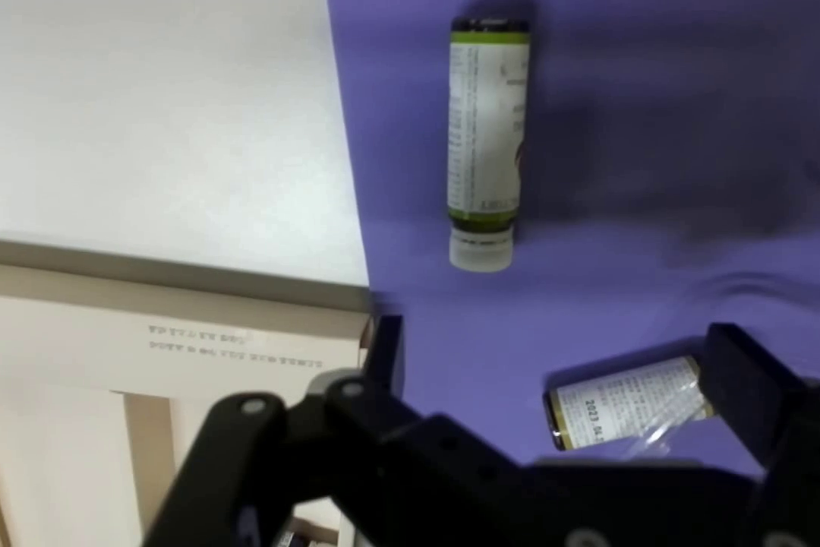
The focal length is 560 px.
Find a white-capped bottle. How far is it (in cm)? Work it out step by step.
Location: (486, 137)
Endpoints: (447, 144), (520, 147)
Span in pixels = √((520 − 447)² + (147 − 144)²) = 73 px
True span ≈ 2.3 cm
Distance from the camera = focal length × true span ÷ span in pixels = 560 × 2.3 ÷ 73 = 17.6 cm
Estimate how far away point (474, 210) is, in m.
0.179
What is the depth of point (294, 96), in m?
0.191
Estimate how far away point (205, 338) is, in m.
0.197
